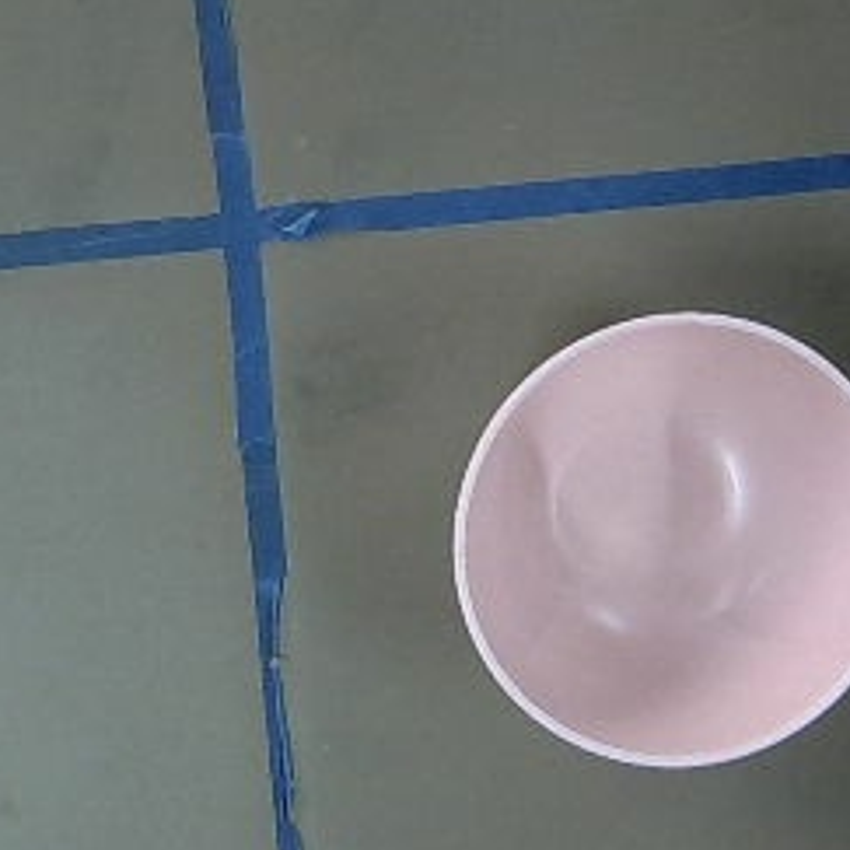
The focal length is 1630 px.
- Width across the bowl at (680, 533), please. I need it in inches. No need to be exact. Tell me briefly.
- The breadth of the bowl at (680, 533) is about 5 inches.
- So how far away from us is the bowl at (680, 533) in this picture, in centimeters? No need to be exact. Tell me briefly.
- In camera coordinates, the bowl at (680, 533) has a depth of 47 centimeters.
